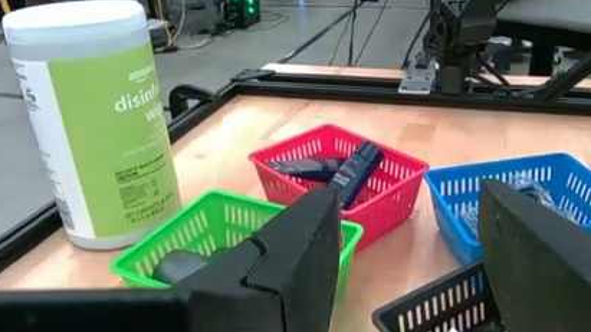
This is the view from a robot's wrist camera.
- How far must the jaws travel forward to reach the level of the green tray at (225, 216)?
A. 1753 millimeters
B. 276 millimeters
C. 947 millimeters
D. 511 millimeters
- B
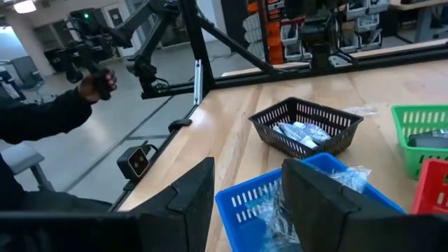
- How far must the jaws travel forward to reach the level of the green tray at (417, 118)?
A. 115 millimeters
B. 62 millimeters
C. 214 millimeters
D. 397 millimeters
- C
